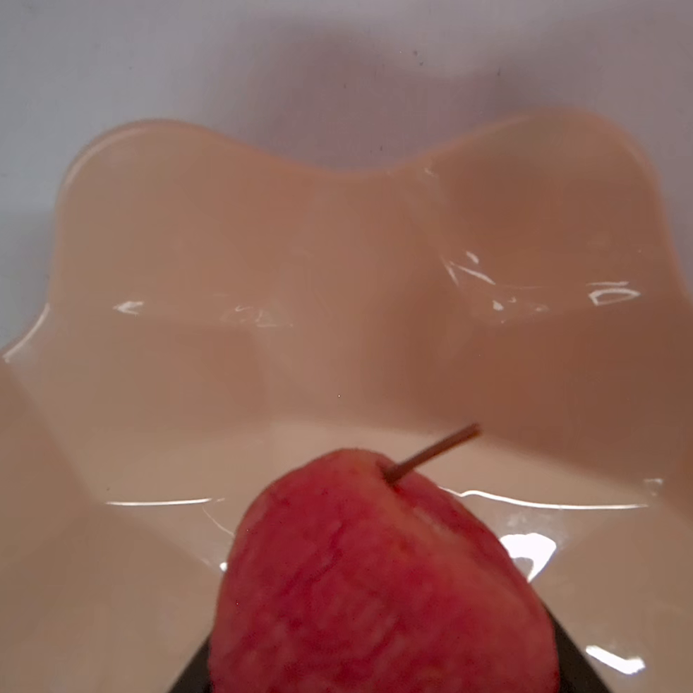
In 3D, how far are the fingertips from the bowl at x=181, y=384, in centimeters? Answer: 8.0 centimeters
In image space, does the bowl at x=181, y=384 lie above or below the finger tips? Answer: above
